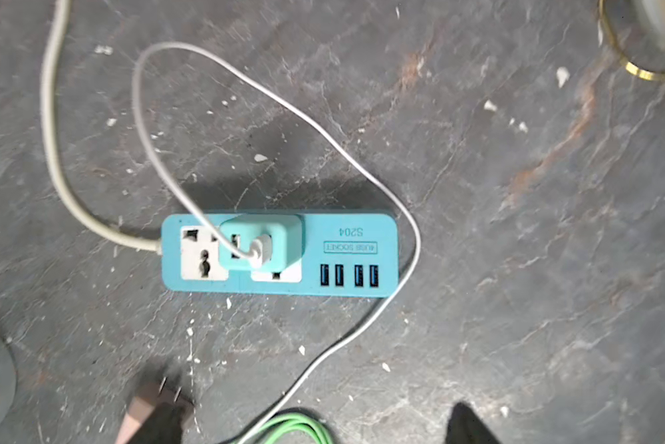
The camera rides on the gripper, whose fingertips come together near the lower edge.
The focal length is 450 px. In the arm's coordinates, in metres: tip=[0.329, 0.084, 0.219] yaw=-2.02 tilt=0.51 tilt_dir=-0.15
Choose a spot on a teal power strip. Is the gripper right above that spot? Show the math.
Teal power strip: at (348, 265)
Spot straight below the gripper: (371, 263)
Error right in the picture ~ -0.013 m
Error up in the picture ~ -0.002 m
Picture right, in the arm's axes = (cos(yaw), sin(yaw)) = (cos(-2.02), sin(-2.02)) = (-0.434, -0.901)
Picture up, in the arm's axes = (-sin(yaw), cos(yaw)) = (0.901, -0.434)
Move = error right * picture right + error up * picture up = -0.013 * (-0.434, -0.901) + (-0.002) * (0.901, -0.434) = (0.004, 0.013) m
Target = tip + move = (0.329, 0.084) + (0.004, 0.013) = (0.333, 0.097) m
Length of the move = sqrt(0.004**2 + 0.013**2) = 0.014 m
Lined up (within 0.02 m)? 0.014 < 0.02, so yes
